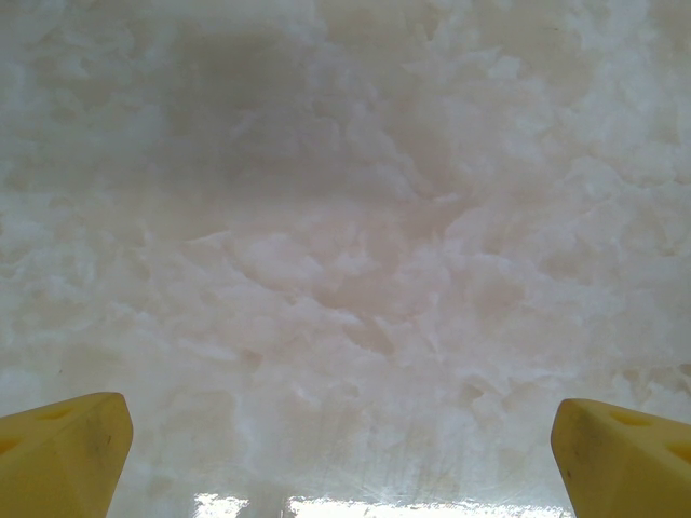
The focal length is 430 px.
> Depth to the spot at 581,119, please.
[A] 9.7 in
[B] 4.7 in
[A] 9.7 in
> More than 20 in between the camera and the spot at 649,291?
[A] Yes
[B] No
[B] No
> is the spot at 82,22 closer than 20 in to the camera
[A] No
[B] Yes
[B] Yes
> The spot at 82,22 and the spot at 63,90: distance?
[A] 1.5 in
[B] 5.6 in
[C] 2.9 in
[A] 1.5 in
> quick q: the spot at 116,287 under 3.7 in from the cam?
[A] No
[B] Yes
[A] No
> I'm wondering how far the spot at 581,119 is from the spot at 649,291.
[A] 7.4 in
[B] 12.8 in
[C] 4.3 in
[C] 4.3 in
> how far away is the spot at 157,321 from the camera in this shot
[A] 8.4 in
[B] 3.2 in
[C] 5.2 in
[A] 8.4 in
